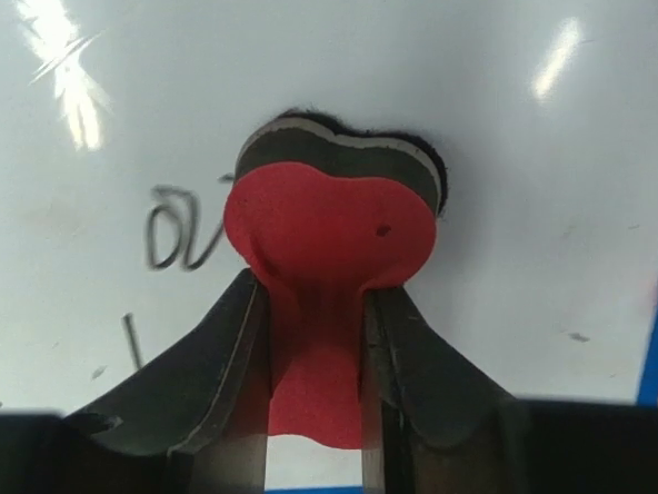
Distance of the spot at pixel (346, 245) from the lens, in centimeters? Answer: Looks like 12.4 centimeters.
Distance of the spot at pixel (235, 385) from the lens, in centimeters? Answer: Looks like 9.4 centimeters.
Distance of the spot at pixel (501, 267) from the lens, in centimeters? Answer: Looks like 15.7 centimeters.
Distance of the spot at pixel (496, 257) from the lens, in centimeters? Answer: Looks like 15.5 centimeters.
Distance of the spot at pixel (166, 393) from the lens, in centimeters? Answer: Looks like 8.6 centimeters.
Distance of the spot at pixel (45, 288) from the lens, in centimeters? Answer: Looks like 16.2 centimeters.
